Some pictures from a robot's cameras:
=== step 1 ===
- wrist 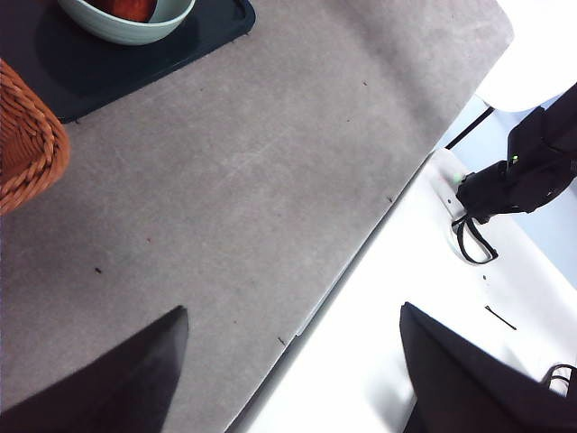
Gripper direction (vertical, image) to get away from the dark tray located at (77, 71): down.
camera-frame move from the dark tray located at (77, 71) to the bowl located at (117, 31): 1.5 inches to the right, 1.1 inches up and 0.5 inches back
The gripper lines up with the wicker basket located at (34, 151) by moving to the left.
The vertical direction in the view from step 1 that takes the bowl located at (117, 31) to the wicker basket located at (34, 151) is down.
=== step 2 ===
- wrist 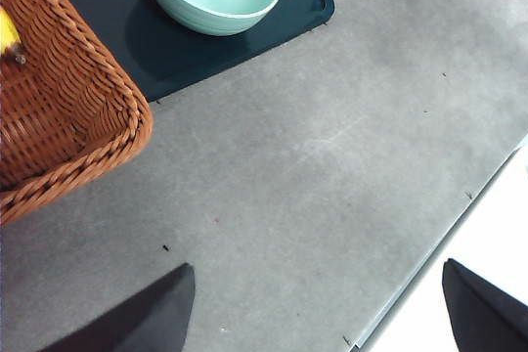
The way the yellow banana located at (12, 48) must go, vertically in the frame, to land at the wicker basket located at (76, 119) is down.
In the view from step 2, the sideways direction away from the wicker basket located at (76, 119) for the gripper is right.
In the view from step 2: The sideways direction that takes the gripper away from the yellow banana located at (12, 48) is right.
